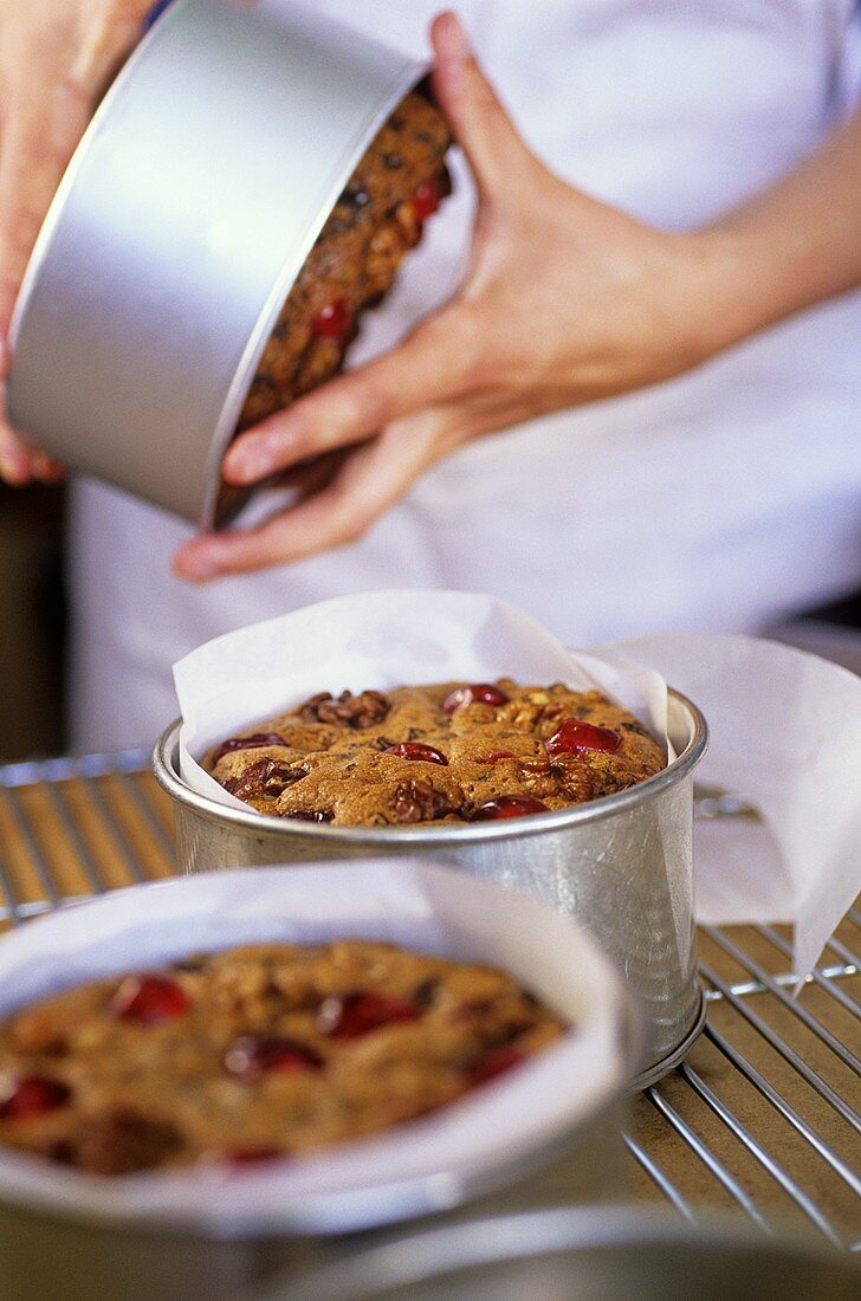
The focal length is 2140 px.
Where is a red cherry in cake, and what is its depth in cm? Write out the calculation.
Position in the image: (363, 1014)
Endpoints: (317, 1020), (420, 1009)
Apparent size = √((420 - 317)² + (1020 - 1009)²) = 104 px
True size ≈ 2.4 cm
Distance = focal length × true size / apparent size = 2140 × 2.4 / 104 = 49.4 cm
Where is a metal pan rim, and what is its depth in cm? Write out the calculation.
Position in the image: (433, 832)
Endpoints: (172, 796), (699, 762)
Apparent size = √((699 - 172)² + (796 - 762)²) = 528 px
True size ≈ 14.3 cm
Distance = focal length × true size / apparent size = 2140 × 14.3 / 528 = 58.0 cm
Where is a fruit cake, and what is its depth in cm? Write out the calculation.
Position in the image: (438, 752)
Endpoints: (204, 764), (655, 744)
Apparent size = √((655 - 204)² + (764 - 744)²) = 451 px
True size ≈ 13.6 cm
Distance = focal length × true size / apparent size = 2140 × 13.6 / 451 = 64.5 cm
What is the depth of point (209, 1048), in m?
0.489
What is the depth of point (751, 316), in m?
0.948
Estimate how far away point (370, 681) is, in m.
0.717
